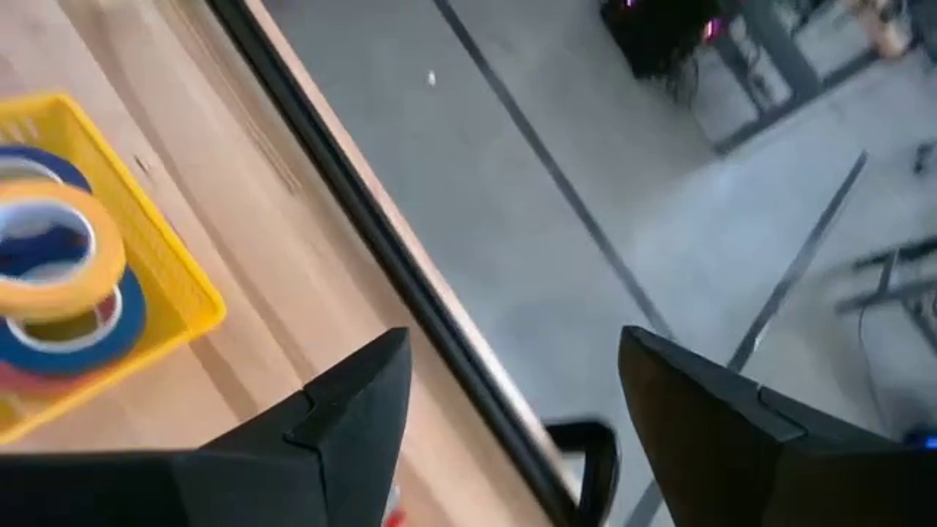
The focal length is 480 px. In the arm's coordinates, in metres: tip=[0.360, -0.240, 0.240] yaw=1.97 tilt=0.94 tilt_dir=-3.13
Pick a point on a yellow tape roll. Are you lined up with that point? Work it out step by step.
Yellow tape roll: at (56, 297)
Going straight down, the gripper lands at: (314, 452)
Error right in the image ≈ -0.134 m
Error up in the image ≈ 0.048 m
Image right, in the arm's axes = (cos(yaw), sin(yaw)) = (cos(1.97), sin(1.97)) = (-0.389, 0.921)
Image up, in the arm's axes = (-sin(yaw), cos(yaw)) = (-0.921, -0.389)
Move = error right × image right + error up × image up = -0.134 × (-0.389, 0.921) + 0.048 × (-0.921, -0.389) = (0.008, -0.142) m
Target = tip + move = (0.360, -0.240) + (0.008, -0.142) = (0.368, -0.382) m
Length of the move = √(0.008² + (-0.142)²) = 0.142 m
Lined up (within 0.02 m)? 0.142 ≥ 0.02, so no
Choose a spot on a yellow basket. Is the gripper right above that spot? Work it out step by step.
Yellow basket: at (47, 123)
Going straight down, the gripper lands at: (314, 452)
Error right in the image ≈ -0.177 m
Error up in the image ≈ 0.152 m
Image right, in the arm's axes = (cos(yaw), sin(yaw)) = (cos(1.97), sin(1.97)) = (-0.389, 0.921)
Image up, in the arm's axes = (-sin(yaw), cos(yaw)) = (-0.921, -0.389)
Move = error right × image right + error up × image up = -0.177 × (-0.389, 0.921) + 0.152 × (-0.921, -0.389) = (-0.071, -0.222) m
Target = tip + move = (0.360, -0.240) + (-0.071, -0.222) = (0.289, -0.462) m
Length of the move = √((-0.071)² + (-0.222)²) = 0.233 m
Lined up (within 0.02 m)? 0.233 ≥ 0.02, so no
